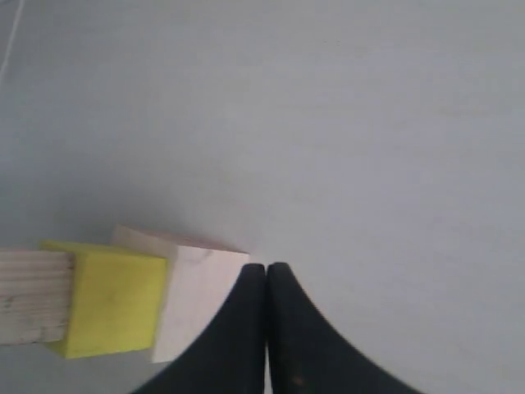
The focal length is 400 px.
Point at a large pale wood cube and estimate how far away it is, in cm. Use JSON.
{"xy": [35, 277], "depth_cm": 22.1}
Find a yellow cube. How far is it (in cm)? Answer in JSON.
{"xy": [117, 281], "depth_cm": 25.7}
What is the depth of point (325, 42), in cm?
34.3
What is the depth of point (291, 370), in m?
0.067
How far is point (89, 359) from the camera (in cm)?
45.0
